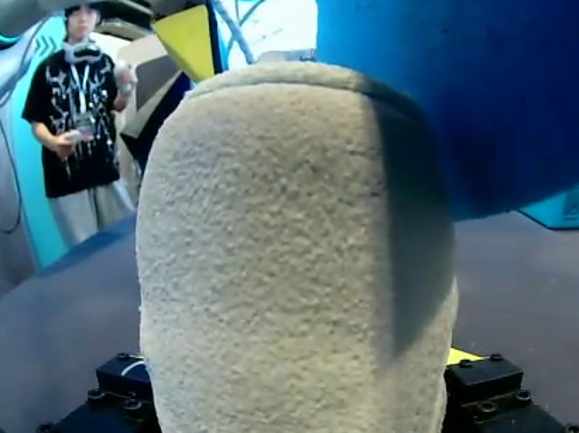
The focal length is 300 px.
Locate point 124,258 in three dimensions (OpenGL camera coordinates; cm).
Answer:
(-18.3, -4.4, -29.1)

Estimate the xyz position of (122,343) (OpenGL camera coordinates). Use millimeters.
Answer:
(-111, -81, -160)

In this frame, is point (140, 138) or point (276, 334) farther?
point (140, 138)

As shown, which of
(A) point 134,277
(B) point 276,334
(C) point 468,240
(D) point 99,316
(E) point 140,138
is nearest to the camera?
(B) point 276,334

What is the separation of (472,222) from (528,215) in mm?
112

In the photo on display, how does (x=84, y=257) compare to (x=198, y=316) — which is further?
(x=84, y=257)

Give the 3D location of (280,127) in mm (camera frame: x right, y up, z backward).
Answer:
(-1, 13, -43)

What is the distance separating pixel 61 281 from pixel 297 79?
12.80 inches

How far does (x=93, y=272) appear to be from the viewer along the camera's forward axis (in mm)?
259

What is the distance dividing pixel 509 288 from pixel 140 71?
9.303 feet

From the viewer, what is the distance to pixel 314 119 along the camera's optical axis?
0.143ft

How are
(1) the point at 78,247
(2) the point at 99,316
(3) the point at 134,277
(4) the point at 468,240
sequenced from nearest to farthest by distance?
(2) the point at 99,316 → (3) the point at 134,277 → (4) the point at 468,240 → (1) the point at 78,247

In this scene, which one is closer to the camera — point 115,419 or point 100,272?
point 115,419

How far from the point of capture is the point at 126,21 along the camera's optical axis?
7.412 ft

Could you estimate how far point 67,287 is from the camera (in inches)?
9.10

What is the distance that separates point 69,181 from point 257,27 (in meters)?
1.29

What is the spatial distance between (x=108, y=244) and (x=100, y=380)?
0.32m

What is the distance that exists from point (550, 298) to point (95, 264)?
0.43 metres

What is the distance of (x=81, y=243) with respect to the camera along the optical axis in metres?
0.35

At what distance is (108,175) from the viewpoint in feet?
3.77

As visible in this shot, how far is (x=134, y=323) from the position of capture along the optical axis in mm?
181

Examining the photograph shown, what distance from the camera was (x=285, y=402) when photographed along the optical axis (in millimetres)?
40

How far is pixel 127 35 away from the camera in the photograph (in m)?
2.36
